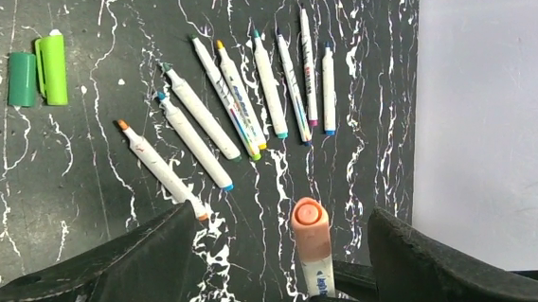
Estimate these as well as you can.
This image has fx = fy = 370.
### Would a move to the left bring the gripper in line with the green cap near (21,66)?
yes

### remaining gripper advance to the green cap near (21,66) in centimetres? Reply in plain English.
Measured along the approach axis, the fingertips are short of the green cap near (21,66) by 9.4 centimeters.

